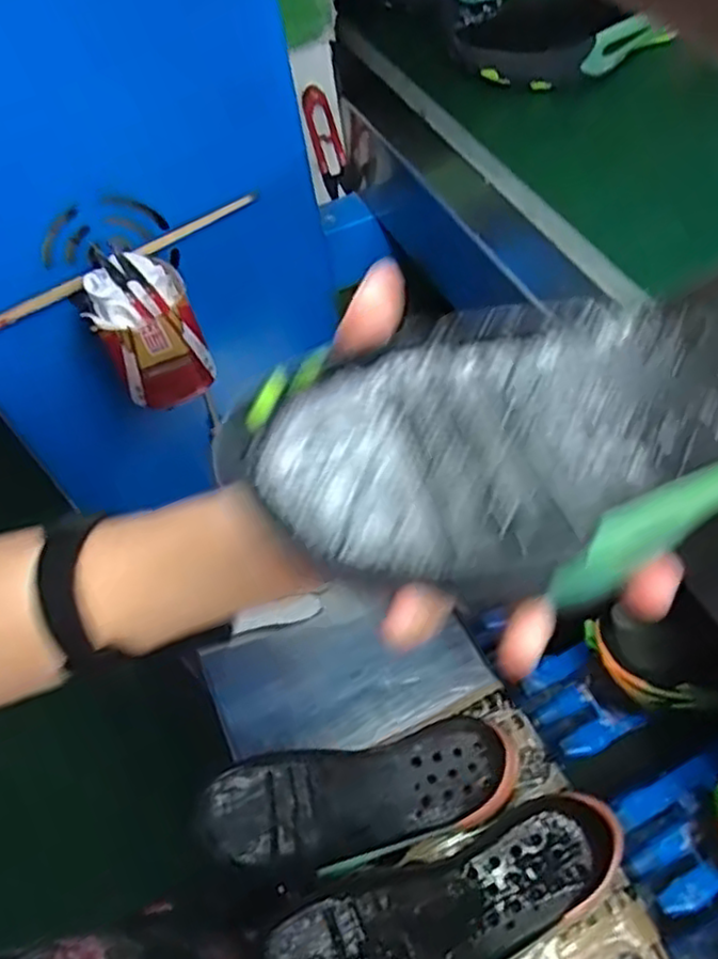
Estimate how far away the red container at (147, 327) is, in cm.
52.4
